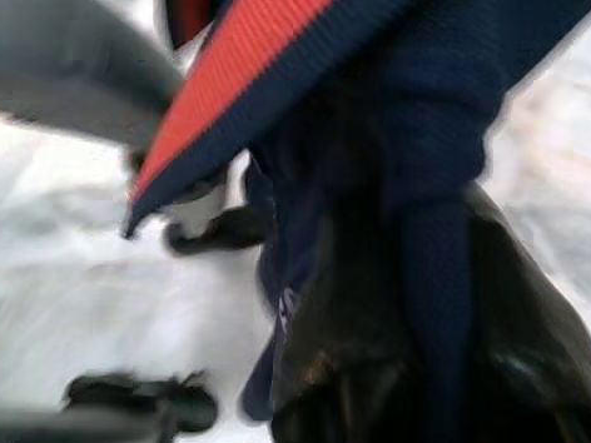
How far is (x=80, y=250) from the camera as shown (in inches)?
32.23

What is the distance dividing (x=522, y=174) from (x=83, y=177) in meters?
0.729

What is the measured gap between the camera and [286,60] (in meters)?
0.065

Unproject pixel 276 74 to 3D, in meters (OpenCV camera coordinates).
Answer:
(-0.002, -0.020, 0.067)

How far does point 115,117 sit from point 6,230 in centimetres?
64.3

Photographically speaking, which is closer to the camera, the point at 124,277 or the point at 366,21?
the point at 366,21

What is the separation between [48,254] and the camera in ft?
2.708

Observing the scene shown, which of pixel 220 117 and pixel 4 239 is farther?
pixel 4 239

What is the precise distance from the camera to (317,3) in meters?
0.061

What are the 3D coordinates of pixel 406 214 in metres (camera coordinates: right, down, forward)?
(0.014, -0.001, 0.061)

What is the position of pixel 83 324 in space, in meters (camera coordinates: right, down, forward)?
(-0.313, 0.153, 0.774)

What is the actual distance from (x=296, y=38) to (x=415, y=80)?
0.016 metres

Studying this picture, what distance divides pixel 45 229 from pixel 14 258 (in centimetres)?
6.4

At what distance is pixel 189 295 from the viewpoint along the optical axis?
0.767 metres

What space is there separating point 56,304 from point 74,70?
61.0cm

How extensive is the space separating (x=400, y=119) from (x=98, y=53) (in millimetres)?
264

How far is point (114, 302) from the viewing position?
2.555 feet

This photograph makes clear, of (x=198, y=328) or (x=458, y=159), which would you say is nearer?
(x=458, y=159)

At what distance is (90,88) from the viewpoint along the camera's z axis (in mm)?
288

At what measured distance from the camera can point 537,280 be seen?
0.061 meters

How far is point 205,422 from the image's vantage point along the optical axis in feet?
2.275
